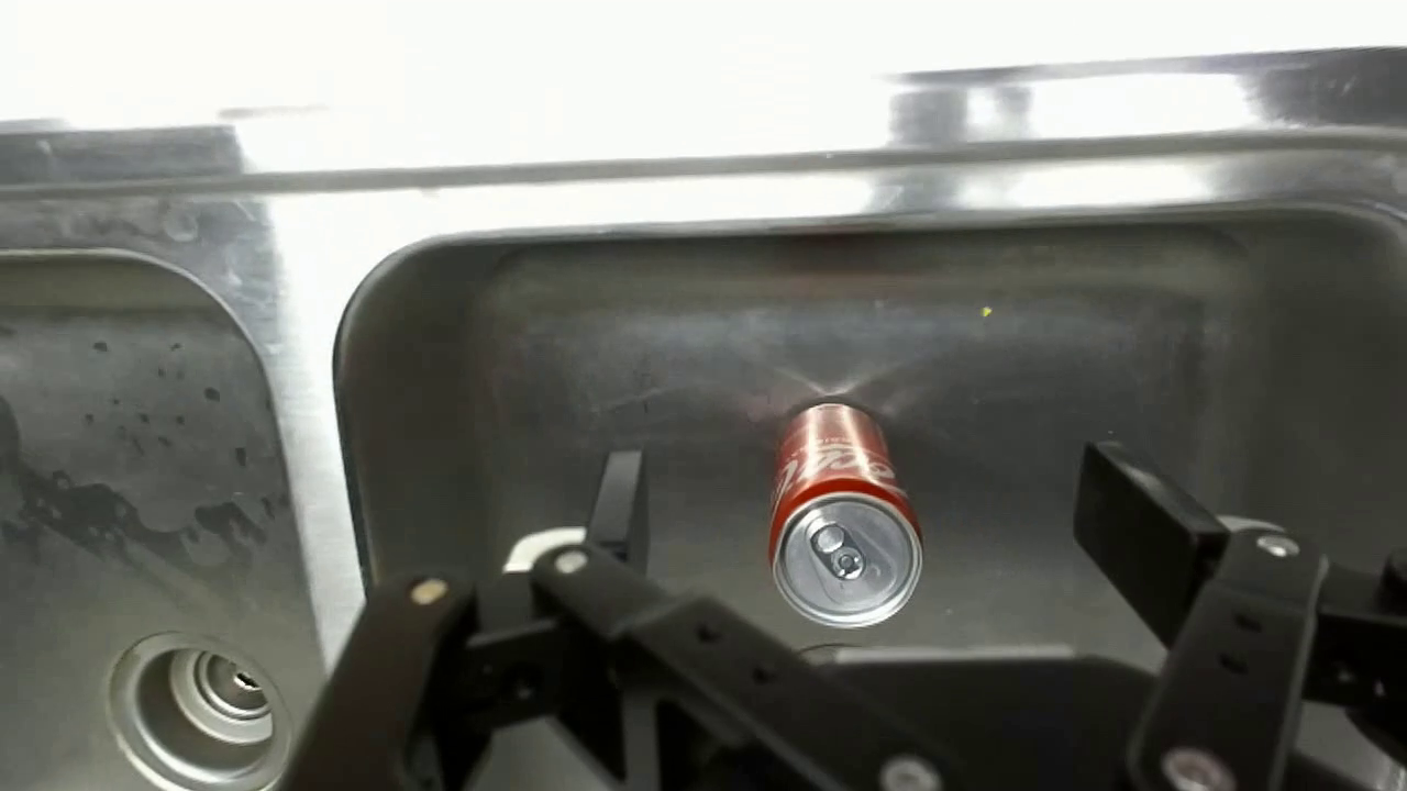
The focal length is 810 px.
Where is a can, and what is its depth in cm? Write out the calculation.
Pixel: (830, 467)
Opposite edges: (772, 516), (915, 516)
Apparent span = 915 - 772 = 143 px
True span ~ 5.1 cm
Depth = focal length * true span / apparent span = 810 * 5.1 / 143 = 28.9 cm
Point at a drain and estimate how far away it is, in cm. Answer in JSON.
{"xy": [205, 710], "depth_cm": 48.1}
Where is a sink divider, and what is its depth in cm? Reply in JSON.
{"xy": [301, 441], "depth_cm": 27.4}
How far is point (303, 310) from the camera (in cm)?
26.4
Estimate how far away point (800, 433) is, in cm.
35.6
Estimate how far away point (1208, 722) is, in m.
0.076
